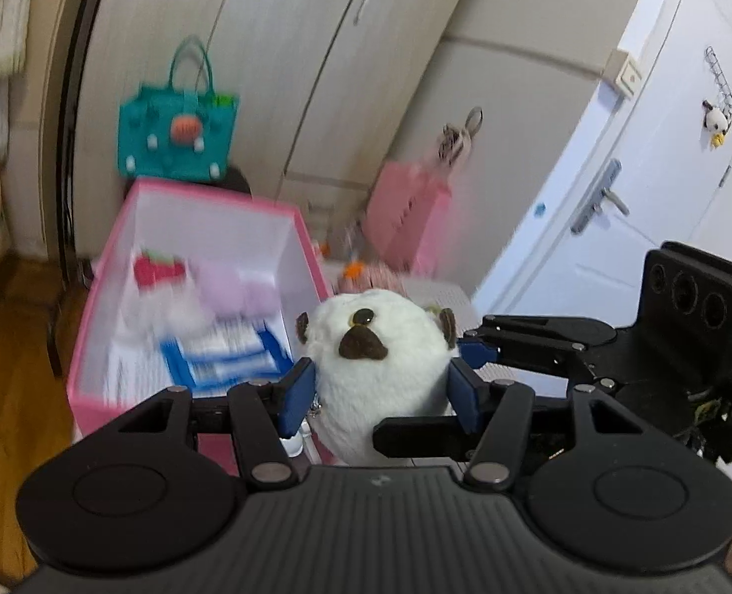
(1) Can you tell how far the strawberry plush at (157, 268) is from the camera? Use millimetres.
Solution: About 362 millimetres
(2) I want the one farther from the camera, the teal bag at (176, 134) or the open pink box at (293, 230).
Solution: The teal bag
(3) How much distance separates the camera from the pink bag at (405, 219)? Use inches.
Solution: About 41.0 inches
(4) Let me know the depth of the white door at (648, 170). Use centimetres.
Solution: About 76.7 centimetres
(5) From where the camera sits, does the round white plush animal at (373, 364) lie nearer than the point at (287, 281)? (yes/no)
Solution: Yes
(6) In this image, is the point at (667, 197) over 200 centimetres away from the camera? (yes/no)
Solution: No
